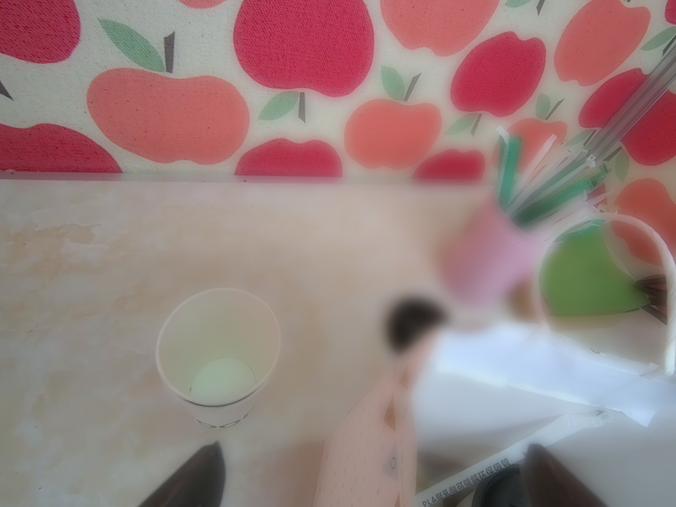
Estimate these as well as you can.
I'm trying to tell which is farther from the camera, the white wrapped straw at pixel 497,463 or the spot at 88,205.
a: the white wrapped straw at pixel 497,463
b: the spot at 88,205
b
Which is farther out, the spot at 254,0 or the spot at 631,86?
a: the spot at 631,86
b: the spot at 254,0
a
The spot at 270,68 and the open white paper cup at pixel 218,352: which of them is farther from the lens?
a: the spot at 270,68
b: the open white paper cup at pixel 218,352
a
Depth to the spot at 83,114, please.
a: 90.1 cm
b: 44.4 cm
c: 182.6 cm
b
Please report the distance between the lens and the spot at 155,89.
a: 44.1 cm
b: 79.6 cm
a
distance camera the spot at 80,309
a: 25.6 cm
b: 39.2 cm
b
